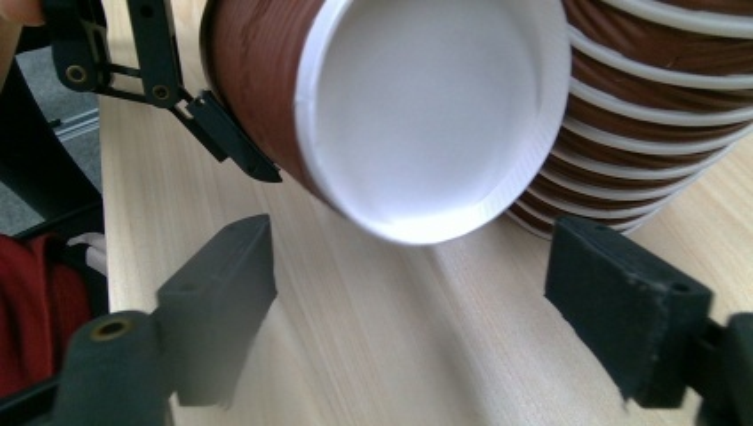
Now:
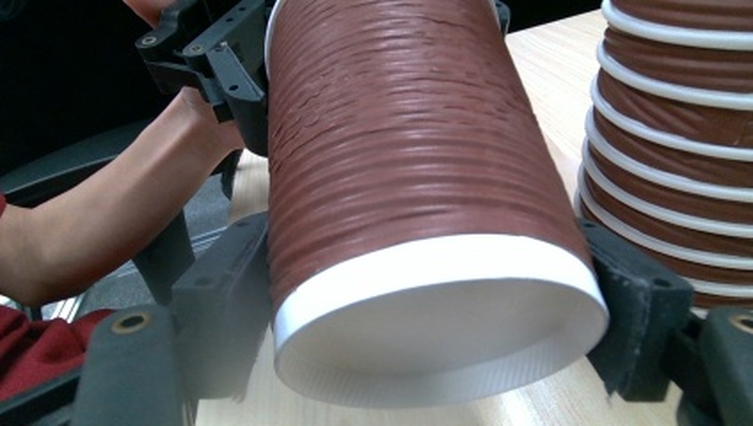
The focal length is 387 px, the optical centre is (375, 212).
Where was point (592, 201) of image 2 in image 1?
hidden
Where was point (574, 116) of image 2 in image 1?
out of view
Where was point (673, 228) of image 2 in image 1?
[590, 143]
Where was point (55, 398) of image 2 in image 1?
on the gripper
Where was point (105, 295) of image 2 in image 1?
out of view
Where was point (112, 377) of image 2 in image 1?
on the gripper
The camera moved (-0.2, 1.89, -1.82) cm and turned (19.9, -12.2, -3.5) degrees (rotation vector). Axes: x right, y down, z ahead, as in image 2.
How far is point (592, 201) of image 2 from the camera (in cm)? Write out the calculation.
Same point in image 1: hidden, so can't triangulate
Estimated depth ≈ 15.8 cm
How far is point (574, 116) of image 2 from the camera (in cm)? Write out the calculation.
Same point in image 1: out of view, so can't triangulate
Estimated depth ≈ 32.7 cm
